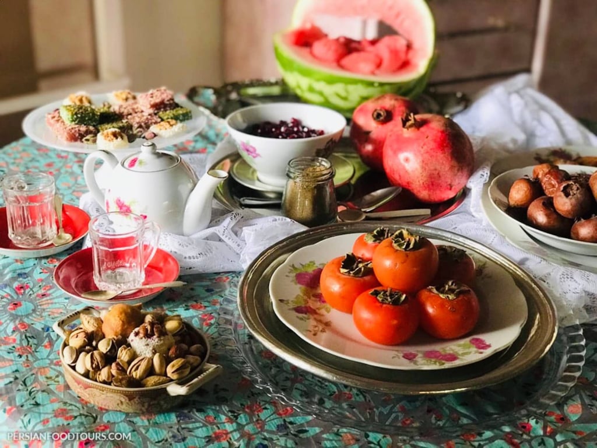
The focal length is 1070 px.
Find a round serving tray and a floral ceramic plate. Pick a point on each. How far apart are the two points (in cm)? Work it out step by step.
Round serving tray: pixel (402, 406), depth ≈ 102.8 cm
Floral ceramic plate: pixel (418, 348), depth ≈ 105.3 cm
Offset in the image plane ≈ 5.6 cm
Depth offset = 105.3 − 102.8 = 2.5 cm
Total distance = √(offset in the image plane² + depth offset²) = √(5.6² + 2.5²) = 6.1 cm
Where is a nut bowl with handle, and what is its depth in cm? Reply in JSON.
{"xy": [134, 394], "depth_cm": 98.0}
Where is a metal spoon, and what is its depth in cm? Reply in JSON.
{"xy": [356, 203], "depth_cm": 142.9}
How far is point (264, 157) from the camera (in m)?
1.444
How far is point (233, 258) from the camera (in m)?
1.274
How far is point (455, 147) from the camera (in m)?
1.407
